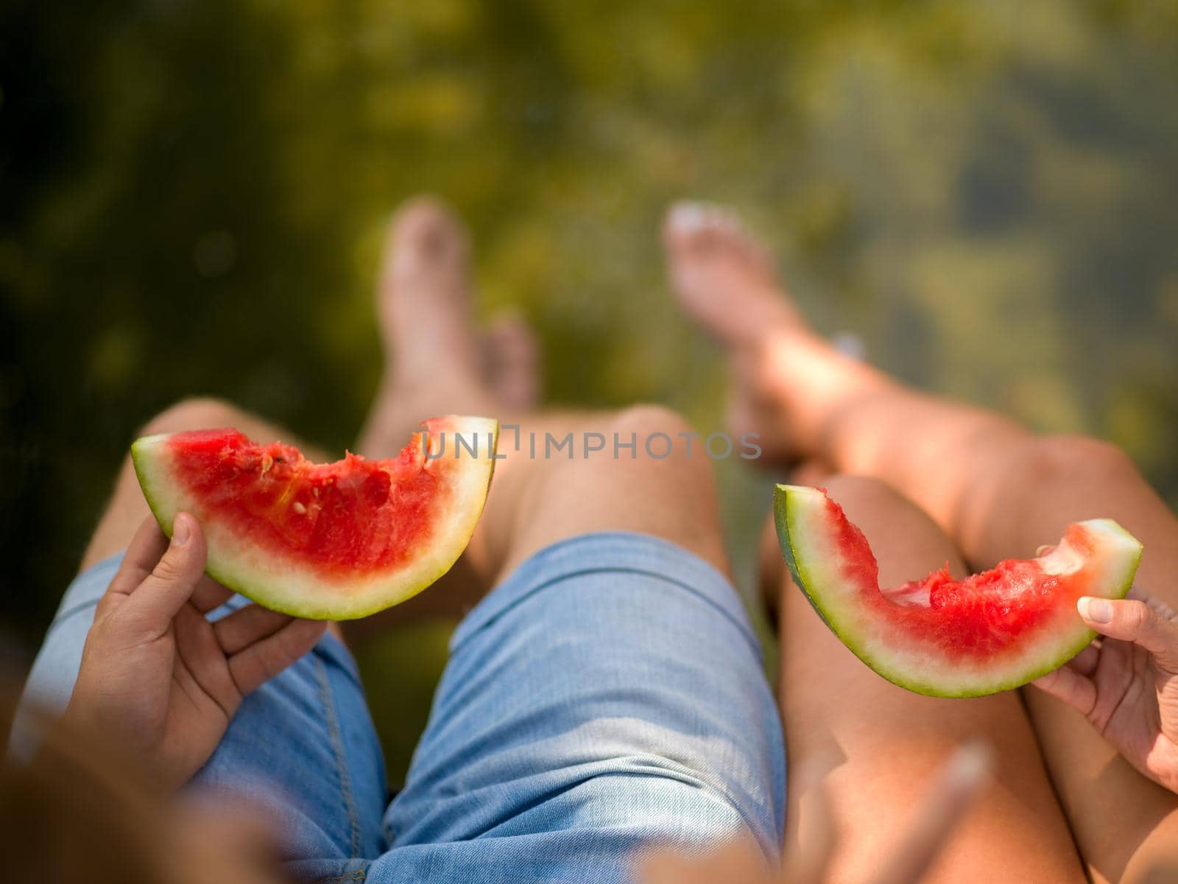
the bitten watermelon slice seen at (947, 608) camera depth: 94.0 cm.
lens-to-point at (1073, 757) distance: 95.7 cm.
estimated depth of the point at (560, 632): 99.0 cm.
the point at (640, 702) depth (from camera): 95.1 cm.
distance between the point at (640, 702) and the bitten watermelon slice seen at (947, 608): 19.4 cm.
spatial distance the point at (560, 632) to the point at (731, 714): 11.9 cm.
the point at (731, 714) depth: 97.1 cm.
